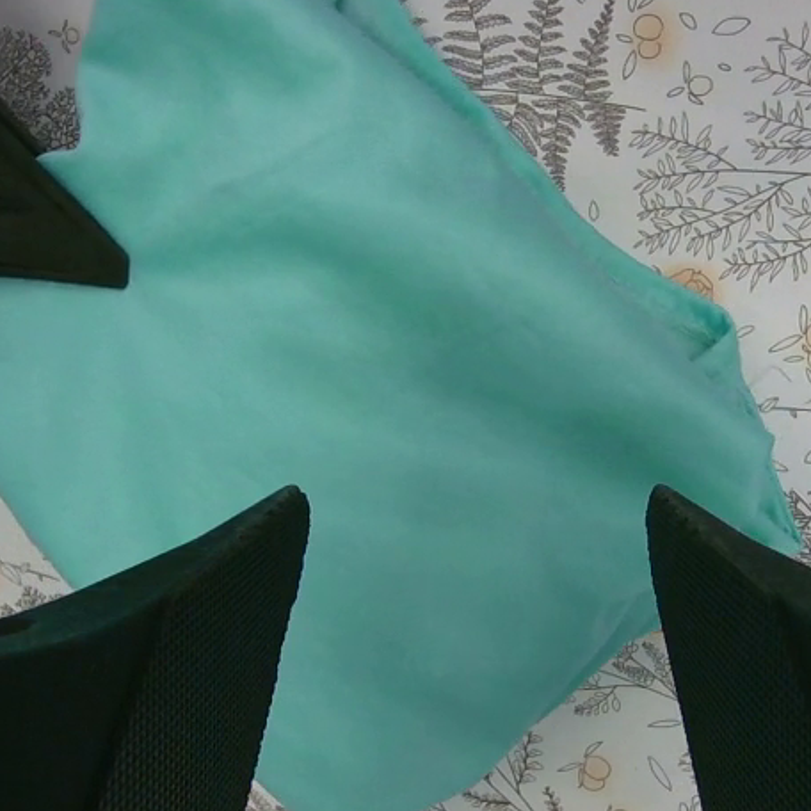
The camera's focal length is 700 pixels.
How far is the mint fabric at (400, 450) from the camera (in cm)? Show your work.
Physical size ≈ 24.3 cm
Endpoints: (84, 119), (601, 660)
Apparent size = √((601 - 84)² + (660 - 119)²) = 748 px
Depth = focal length · physical size / apparent size = 700 · 24.3 / 748 = 22.7 cm
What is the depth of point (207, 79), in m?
0.216
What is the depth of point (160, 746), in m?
0.083
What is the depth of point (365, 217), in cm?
20.7
